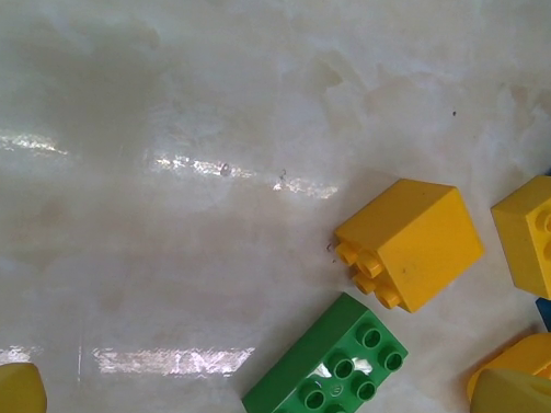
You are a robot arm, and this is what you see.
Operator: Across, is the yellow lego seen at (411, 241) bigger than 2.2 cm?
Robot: yes
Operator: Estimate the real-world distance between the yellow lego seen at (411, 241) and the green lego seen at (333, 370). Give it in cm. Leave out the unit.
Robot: 5.6
